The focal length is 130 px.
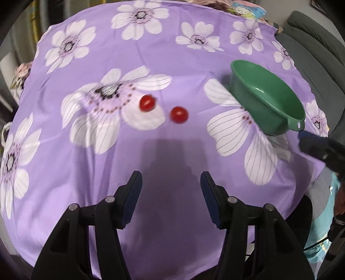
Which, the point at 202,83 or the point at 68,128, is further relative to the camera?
the point at 202,83

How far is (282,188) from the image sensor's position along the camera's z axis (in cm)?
13.8

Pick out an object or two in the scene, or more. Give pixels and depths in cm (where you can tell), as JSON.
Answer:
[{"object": "grey sofa", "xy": [318, 54]}, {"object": "green bowl", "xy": [267, 103], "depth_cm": 16.1}, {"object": "purple flowered cloth", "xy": [168, 64], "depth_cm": 31.8}]

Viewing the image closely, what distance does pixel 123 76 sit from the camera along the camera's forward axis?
10.79 inches

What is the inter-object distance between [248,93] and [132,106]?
0.204 metres

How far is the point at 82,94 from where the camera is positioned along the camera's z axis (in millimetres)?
189

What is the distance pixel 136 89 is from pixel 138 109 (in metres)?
0.039

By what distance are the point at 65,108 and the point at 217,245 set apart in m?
0.325

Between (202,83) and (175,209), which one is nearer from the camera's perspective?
(175,209)

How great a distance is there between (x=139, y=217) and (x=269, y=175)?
19.2 cm

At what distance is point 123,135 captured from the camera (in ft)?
0.638

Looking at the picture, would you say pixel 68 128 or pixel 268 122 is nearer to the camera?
pixel 68 128

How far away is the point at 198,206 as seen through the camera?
0.147 meters

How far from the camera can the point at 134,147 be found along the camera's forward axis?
0.610ft

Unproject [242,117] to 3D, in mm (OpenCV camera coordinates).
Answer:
(121, -40, 205)

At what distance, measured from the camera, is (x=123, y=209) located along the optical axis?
0.069 metres

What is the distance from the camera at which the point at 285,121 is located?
0.524 ft

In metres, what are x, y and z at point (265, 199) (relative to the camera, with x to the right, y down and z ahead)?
(0.131, 0.084, 0.140)
